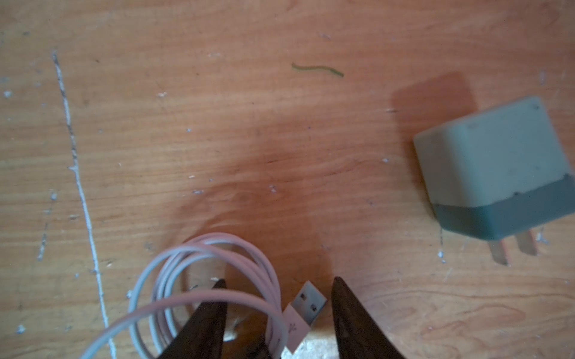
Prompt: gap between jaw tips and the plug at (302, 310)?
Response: 1.5 centimeters

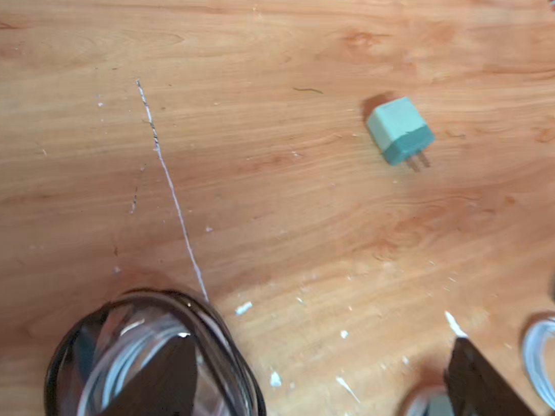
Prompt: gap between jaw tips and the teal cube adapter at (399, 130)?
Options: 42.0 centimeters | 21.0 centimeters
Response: 21.0 centimeters

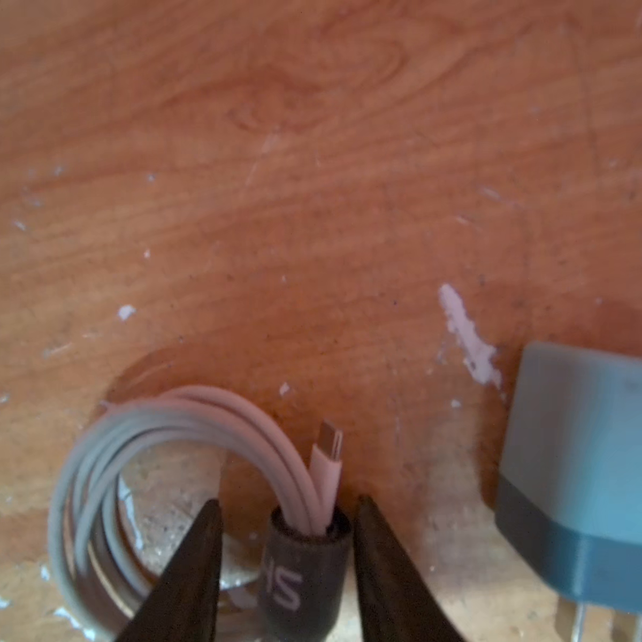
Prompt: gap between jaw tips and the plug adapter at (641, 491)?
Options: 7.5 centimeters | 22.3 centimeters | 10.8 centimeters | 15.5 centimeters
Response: 7.5 centimeters

